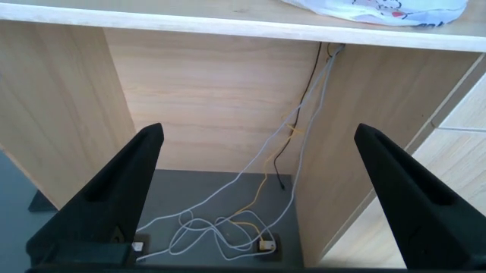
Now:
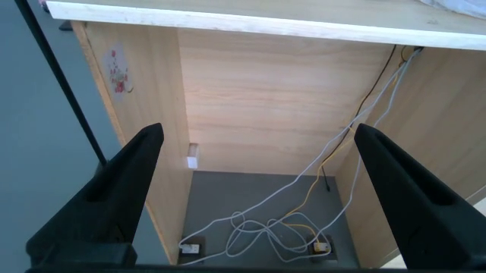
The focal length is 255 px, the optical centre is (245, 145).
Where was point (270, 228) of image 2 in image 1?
[217, 226]
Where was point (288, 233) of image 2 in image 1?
[235, 231]
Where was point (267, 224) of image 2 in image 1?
[215, 222]
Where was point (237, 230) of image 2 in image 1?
[183, 228]
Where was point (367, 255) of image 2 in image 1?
[309, 254]
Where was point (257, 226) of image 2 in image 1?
[203, 224]
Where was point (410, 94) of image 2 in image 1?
[336, 90]
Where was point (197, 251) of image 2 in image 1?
[140, 249]
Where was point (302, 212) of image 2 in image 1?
[252, 210]
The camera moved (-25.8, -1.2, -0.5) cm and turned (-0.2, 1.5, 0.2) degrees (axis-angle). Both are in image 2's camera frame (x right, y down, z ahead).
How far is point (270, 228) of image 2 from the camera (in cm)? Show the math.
Match in image 1: (217, 226)
Lens distortion: small
Corrected for the turn = (217, 226) rotated by (0.2, -1.5, -0.2) degrees = (211, 225)
Disparity in x = 211 - 270 = -59 px
Pixels from centre = 211 - 245 = -34 px
Depth = (focal length × move right - pixels from centre × move ahead) / disparity = (255 × (-25.8) - (-34) × (-0.5)) / (-59) = (-6579 - 17) / (-59) = -6596 / (-59) = 111.8 cm
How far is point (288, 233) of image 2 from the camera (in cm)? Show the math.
Match in image 1: (235, 231)
Lens distortion: small
Corrected for the turn = (235, 231) rotated by (0.2, -1.5, -0.2) degrees = (229, 230)
Disparity in x = 229 - 288 = -59 px
Pixels from centre = 229 - 245 = -16 px
Depth = (focal length × move right - pixels from centre × move ahead) / disparity = (255 × (-25.8) - (-16) × (-0.5)) / (-59) = (-6579 - 8) / (-59) = -6587 / (-59) = 111.6 cm
